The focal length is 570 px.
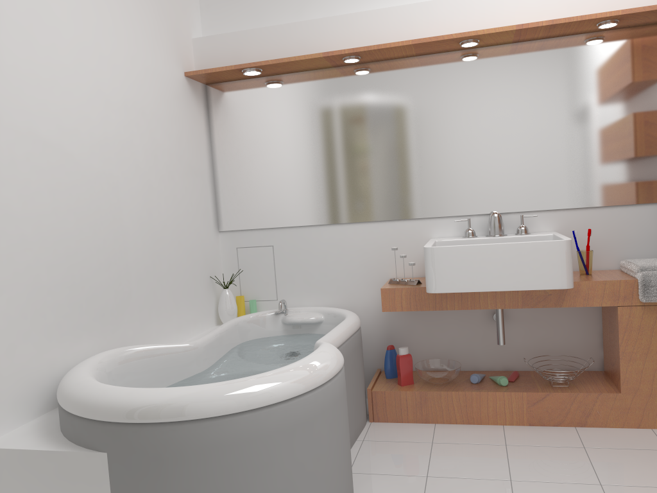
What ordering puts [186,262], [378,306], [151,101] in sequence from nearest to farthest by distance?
[151,101] < [186,262] < [378,306]

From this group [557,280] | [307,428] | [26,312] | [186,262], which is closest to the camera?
[307,428]

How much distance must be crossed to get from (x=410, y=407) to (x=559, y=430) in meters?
0.72

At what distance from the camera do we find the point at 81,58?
2322mm

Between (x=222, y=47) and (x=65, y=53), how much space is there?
1.16 meters

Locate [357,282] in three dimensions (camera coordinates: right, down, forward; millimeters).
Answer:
(166, 207, 3313)

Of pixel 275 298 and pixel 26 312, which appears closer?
pixel 26 312

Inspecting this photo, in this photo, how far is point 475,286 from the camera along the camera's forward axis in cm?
262

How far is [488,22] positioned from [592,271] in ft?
4.55

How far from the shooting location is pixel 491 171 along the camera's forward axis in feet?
10.1

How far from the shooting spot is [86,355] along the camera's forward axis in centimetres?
226

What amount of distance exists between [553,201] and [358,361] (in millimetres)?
1327

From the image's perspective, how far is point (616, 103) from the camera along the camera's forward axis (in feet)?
9.49

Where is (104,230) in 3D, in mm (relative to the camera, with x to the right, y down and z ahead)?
(-948, -67, 2412)

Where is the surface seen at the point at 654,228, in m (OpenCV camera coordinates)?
(1.67, -0.09, 2.91)

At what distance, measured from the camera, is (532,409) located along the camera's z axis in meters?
2.79

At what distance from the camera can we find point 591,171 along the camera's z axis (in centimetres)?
295

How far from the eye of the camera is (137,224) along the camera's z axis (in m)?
2.65

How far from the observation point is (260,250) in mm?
3442

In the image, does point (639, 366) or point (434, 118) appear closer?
point (639, 366)

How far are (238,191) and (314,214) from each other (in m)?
0.50

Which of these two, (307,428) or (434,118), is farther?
(434,118)

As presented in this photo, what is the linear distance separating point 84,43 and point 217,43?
1.03m
